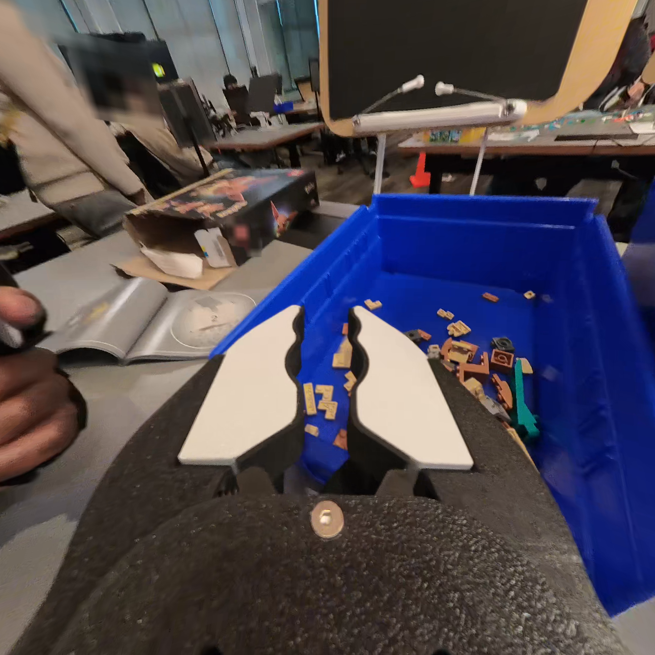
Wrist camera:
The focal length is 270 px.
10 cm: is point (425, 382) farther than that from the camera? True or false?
False
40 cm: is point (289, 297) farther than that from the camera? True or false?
False
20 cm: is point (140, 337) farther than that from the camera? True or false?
True
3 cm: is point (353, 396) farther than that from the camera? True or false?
True
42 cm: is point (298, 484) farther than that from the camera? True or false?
False
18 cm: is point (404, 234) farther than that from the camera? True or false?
True
